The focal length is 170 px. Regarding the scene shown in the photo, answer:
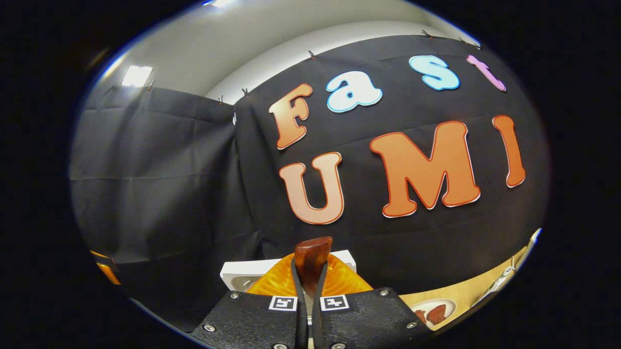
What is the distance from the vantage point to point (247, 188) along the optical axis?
89.7cm

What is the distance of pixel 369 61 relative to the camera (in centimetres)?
54.3

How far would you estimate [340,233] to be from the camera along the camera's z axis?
2.005 ft

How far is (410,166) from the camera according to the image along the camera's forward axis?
0.474 m

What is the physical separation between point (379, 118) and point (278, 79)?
2.215 feet

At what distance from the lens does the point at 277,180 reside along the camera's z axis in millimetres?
803

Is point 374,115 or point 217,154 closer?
point 374,115

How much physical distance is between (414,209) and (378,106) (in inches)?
17.43

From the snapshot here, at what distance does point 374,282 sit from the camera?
0.510 m

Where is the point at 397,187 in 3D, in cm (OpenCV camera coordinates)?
(29.4, 4.8, 49.6)

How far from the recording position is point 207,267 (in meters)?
0.542

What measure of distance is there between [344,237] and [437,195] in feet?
1.315

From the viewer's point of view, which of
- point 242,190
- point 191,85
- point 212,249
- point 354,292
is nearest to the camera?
point 354,292

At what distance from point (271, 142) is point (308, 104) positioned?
0.296 m

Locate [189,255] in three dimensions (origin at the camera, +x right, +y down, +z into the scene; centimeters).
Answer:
(-55.1, 41.3, 50.0)

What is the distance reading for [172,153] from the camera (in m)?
0.598

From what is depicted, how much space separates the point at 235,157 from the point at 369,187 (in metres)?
0.815

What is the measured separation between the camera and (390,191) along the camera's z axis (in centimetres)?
50.9

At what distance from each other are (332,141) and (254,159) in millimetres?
487

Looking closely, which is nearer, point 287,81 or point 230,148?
point 287,81

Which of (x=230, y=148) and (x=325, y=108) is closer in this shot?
(x=325, y=108)

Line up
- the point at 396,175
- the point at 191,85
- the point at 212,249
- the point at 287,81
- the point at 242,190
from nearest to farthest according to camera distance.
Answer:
1. the point at 396,175
2. the point at 212,249
3. the point at 287,81
4. the point at 242,190
5. the point at 191,85

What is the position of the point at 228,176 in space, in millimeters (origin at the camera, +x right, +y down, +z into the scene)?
(-480, 12, 868)
